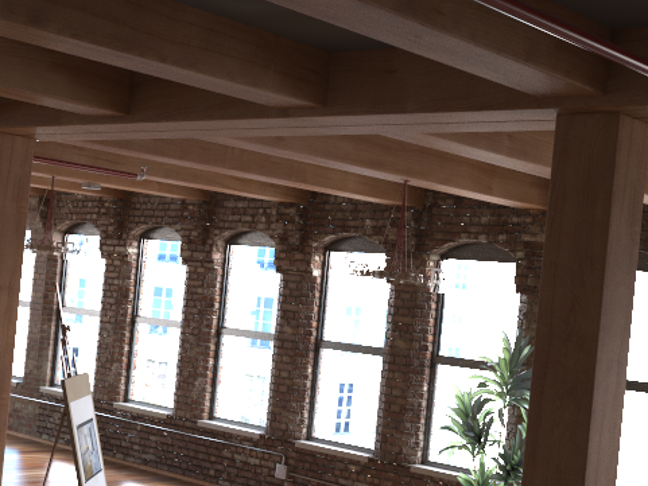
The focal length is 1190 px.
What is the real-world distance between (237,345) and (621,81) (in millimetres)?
8762

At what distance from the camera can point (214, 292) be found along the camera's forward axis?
522 inches

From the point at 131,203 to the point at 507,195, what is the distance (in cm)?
581

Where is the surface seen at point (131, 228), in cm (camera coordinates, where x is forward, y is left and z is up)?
(1412, 229, 17)

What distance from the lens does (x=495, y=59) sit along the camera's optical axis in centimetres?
431

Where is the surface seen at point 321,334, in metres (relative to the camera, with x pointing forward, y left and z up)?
(12.35, 0.03, -0.95)

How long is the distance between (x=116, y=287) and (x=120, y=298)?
14 centimetres

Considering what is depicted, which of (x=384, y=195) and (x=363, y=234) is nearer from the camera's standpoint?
(x=384, y=195)

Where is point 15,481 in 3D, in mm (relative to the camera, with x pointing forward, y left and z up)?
(12073, 3167, -2447)

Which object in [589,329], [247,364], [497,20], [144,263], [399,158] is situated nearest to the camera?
[497,20]

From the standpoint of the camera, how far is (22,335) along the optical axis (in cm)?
1568

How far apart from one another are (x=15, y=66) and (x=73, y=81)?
1.22 ft

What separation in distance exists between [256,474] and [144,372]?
2285 millimetres

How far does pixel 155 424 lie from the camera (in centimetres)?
1360

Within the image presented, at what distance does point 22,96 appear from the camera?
6.34 metres

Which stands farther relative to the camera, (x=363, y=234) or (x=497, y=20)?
(x=363, y=234)

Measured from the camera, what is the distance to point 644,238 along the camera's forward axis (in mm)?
9899

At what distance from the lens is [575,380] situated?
4920 mm

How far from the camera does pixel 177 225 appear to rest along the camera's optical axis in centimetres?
1360

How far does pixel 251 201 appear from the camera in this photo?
507 inches

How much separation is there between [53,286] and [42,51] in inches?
365

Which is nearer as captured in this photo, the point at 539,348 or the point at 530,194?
the point at 539,348

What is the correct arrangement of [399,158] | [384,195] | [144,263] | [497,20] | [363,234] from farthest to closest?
[144,263] → [363,234] → [384,195] → [399,158] → [497,20]
